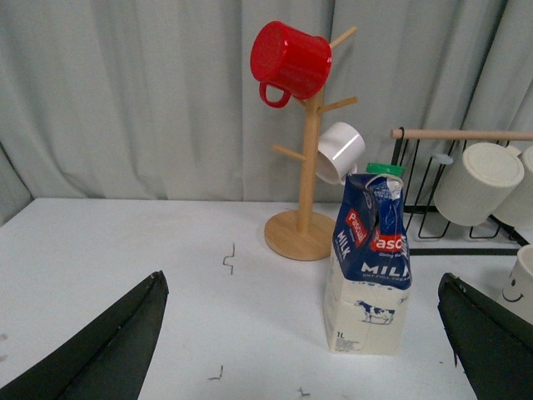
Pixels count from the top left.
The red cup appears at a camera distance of 34.8 cm.
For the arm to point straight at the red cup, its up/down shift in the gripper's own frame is 2.9 cm up.
